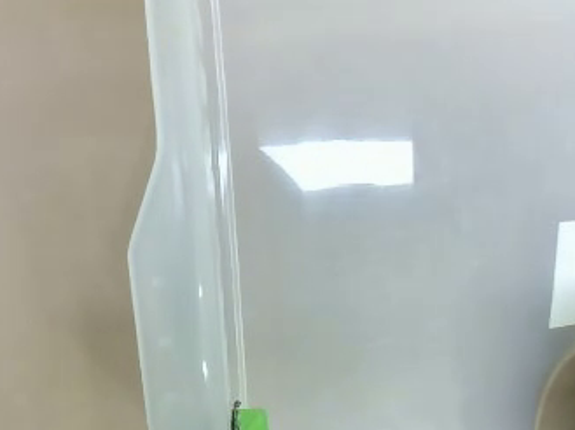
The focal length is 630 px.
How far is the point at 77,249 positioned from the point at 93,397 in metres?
0.054

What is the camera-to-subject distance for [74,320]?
197mm

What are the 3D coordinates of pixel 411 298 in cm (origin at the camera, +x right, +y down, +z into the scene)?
(4.0, 2.6, 19.8)

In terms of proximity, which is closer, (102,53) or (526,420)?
(102,53)

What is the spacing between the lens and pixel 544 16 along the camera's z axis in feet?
0.595

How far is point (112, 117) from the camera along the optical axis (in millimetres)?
184

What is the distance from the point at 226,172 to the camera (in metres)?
0.186

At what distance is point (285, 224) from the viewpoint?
190 millimetres

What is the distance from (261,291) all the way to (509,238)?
8.3cm

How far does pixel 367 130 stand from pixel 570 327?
0.343 feet

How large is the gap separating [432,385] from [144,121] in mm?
128

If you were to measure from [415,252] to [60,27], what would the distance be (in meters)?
0.128

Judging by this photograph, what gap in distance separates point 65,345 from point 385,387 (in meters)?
0.108

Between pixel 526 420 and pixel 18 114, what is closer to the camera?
pixel 18 114

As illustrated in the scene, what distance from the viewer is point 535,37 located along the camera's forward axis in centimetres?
18.3

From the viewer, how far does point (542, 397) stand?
8.26 inches

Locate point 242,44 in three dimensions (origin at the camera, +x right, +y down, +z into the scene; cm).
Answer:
(-1.2, -4.8, 17.5)

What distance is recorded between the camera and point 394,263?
0.195 m

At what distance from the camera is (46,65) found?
0.178m

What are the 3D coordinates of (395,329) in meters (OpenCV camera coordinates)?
(0.035, 0.036, 0.200)
